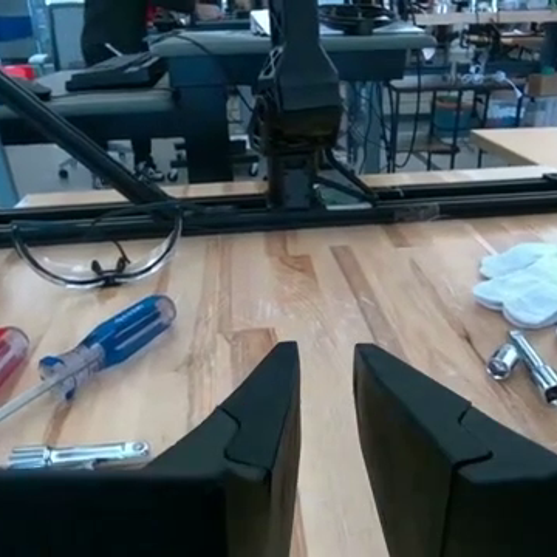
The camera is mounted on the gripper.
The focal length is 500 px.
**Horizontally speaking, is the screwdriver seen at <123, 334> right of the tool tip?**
No

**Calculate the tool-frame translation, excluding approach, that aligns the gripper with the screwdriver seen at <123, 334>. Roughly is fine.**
Left: 12 cm; down: 10 cm

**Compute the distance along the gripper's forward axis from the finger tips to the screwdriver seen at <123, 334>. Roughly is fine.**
21 cm

